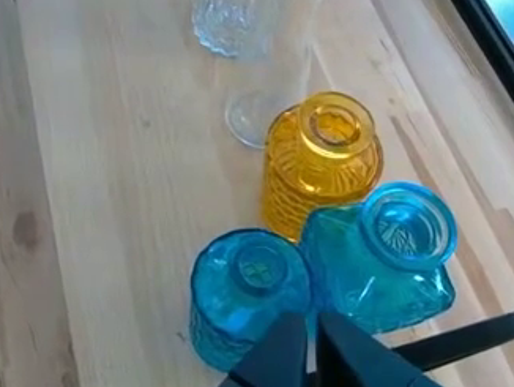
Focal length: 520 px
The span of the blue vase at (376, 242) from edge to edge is 7 centimetres.
